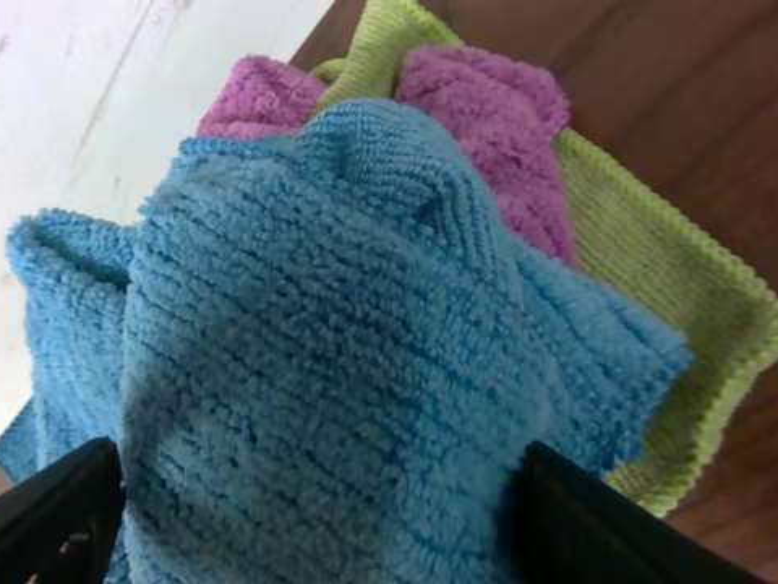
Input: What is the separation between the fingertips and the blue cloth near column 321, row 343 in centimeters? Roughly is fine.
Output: It measures 3 cm.
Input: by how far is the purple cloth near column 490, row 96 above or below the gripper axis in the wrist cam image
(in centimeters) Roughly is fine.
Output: Nudge it 6 cm up.
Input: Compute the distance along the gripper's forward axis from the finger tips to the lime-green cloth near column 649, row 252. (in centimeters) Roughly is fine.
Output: 4 cm ahead.
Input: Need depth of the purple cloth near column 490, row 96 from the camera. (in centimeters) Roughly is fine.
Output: About 14 cm from the camera.
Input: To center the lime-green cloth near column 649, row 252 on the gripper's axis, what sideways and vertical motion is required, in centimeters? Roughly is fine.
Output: It's 8 cm right and 3 cm up in the gripper's frame.
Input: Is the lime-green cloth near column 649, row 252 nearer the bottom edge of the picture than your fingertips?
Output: No.
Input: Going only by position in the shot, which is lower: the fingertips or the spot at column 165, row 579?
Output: In the shot, the spot at column 165, row 579 appears lower than the fingertips.
